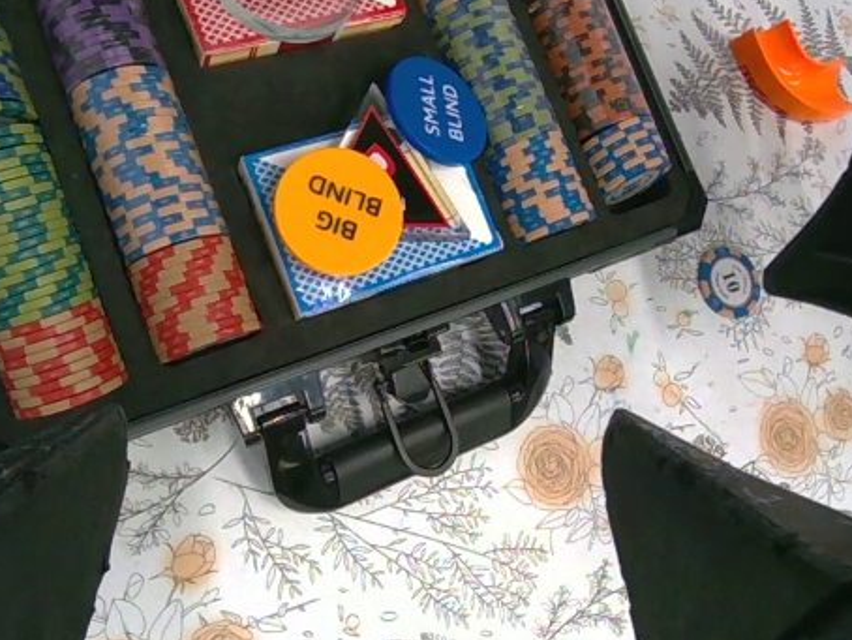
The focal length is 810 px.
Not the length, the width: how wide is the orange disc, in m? 0.048 m
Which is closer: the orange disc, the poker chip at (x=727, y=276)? the orange disc
